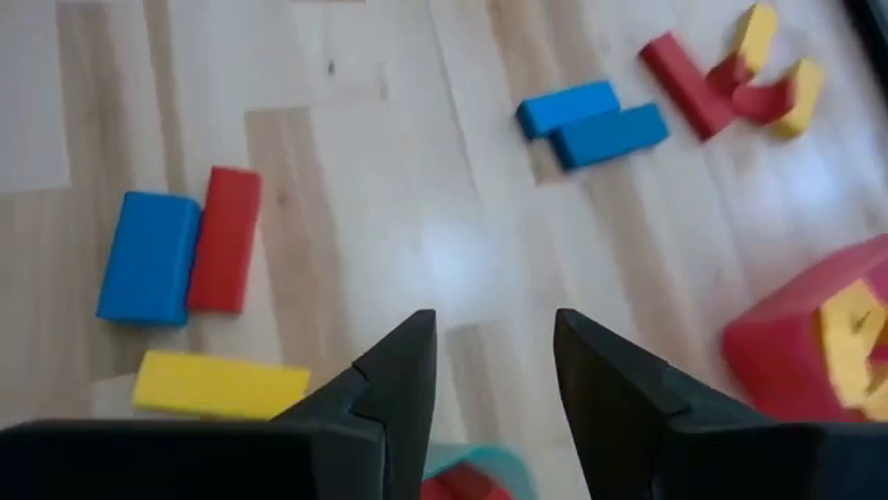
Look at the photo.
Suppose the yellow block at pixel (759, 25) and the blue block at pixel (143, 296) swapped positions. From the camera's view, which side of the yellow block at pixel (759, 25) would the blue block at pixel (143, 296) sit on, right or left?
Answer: right
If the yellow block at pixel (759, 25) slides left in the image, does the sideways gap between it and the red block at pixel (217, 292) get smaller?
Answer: yes
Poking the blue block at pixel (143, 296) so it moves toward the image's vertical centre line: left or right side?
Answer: left
